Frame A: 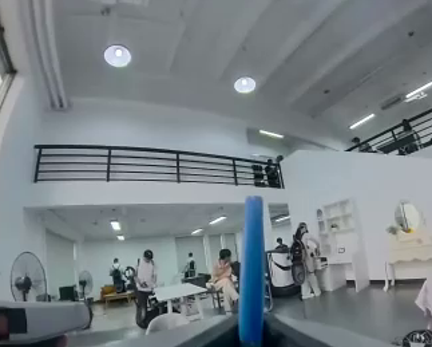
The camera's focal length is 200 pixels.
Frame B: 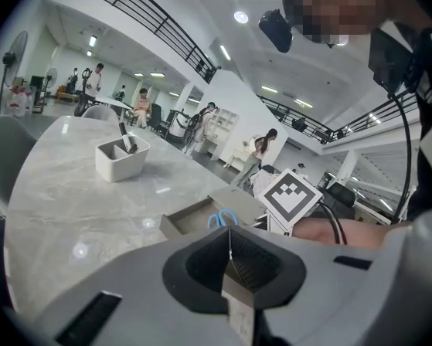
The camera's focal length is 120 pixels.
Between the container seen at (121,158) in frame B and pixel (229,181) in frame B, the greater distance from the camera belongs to pixel (229,181) in frame B.
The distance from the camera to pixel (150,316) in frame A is 207 centimeters.
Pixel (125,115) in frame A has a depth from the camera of 465 centimeters.
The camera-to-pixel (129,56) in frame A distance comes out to 363 centimeters.
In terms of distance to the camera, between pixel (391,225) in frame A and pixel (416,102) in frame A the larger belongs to pixel (416,102) in frame A.
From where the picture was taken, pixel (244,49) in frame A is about 466 centimeters away.
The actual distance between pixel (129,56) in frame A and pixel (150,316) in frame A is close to 425 centimeters.
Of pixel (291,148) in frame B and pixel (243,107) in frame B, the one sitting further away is pixel (291,148) in frame B.
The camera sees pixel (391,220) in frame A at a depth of 257 centimeters.
